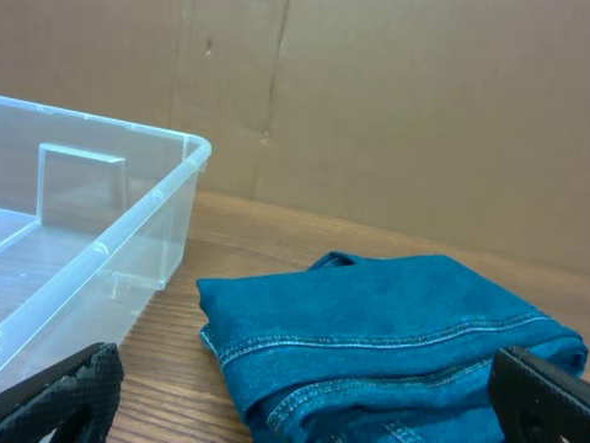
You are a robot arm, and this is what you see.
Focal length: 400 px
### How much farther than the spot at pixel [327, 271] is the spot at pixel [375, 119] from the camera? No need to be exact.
about 20 cm

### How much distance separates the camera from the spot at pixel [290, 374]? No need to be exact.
about 25 cm

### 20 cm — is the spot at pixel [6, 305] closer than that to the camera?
no

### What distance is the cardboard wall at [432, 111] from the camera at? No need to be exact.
about 57 cm

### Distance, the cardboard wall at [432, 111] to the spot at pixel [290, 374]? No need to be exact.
about 46 cm

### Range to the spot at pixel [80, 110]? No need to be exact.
about 63 cm

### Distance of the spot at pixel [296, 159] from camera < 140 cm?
yes

